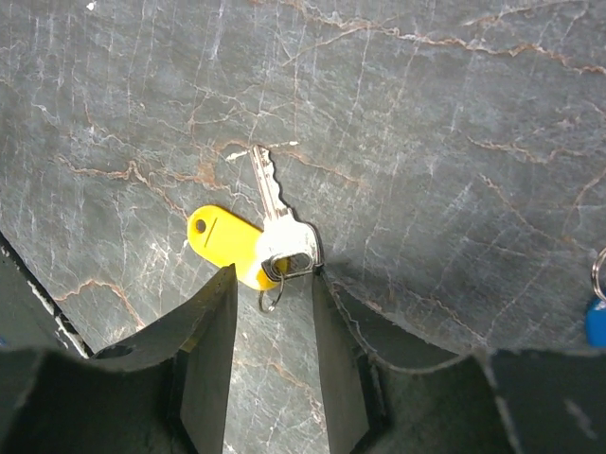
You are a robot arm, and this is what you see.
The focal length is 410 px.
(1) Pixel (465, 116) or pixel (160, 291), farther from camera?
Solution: Pixel (160, 291)
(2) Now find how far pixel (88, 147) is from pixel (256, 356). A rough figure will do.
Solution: ~136 mm
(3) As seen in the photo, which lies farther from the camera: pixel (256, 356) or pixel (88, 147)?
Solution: Pixel (88, 147)
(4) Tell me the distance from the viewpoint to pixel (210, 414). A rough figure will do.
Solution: ~90 mm
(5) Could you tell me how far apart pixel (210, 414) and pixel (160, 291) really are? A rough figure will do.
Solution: ~116 mm
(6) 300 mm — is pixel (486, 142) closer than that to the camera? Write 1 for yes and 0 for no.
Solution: 1
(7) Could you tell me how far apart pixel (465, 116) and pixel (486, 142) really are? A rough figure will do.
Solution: ~10 mm
